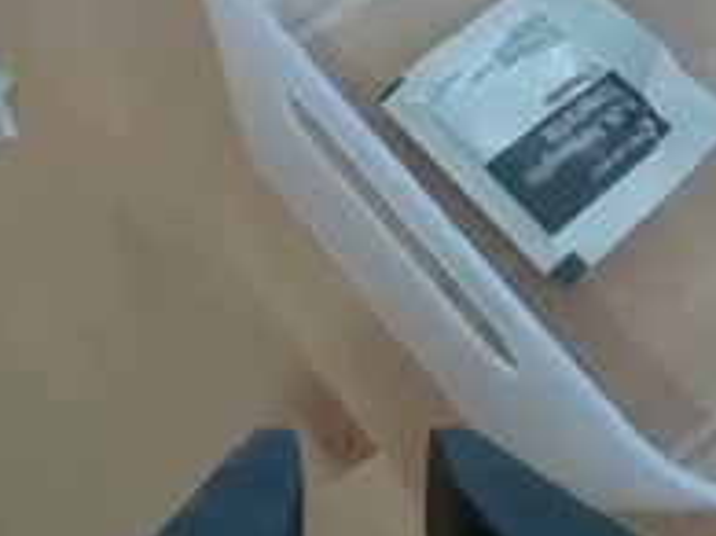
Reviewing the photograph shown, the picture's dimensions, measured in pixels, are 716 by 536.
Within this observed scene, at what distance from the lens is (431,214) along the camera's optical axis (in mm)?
171

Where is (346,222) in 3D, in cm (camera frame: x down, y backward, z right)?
(-0.8, -22.0, -0.3)

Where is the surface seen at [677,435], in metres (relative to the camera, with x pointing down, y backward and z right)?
(0.033, -0.243, 0.063)

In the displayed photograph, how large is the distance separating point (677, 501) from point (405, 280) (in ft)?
0.205

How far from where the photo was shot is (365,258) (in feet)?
0.742

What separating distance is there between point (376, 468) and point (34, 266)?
0.081 metres

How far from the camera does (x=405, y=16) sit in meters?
0.267

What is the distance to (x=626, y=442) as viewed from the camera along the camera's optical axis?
0.160 meters

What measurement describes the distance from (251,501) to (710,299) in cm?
18.4

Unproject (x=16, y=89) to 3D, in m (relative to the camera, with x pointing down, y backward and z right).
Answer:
(-0.038, -0.255, -0.074)

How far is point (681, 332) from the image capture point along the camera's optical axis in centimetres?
25.0

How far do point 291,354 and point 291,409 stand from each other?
0.011 meters

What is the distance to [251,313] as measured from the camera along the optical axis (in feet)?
0.799

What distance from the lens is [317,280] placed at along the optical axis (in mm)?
248

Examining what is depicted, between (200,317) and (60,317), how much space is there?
0.028 meters

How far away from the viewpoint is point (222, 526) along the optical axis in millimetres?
83

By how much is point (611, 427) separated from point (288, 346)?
0.095 metres

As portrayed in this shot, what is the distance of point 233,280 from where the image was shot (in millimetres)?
245
